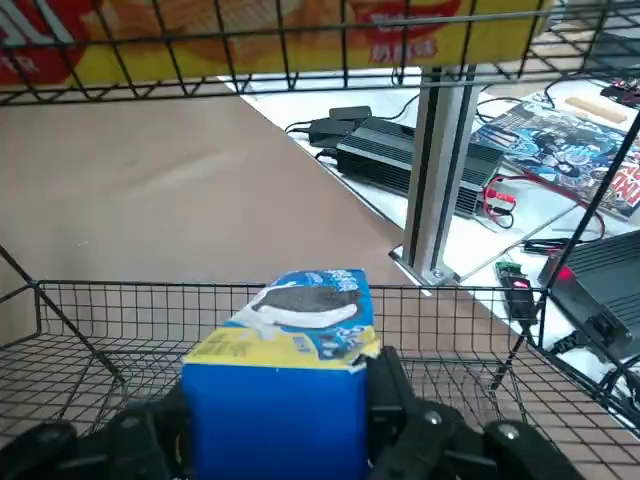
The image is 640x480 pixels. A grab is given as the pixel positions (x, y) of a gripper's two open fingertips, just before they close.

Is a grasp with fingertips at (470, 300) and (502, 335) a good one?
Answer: No

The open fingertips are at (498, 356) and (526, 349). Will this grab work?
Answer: Yes

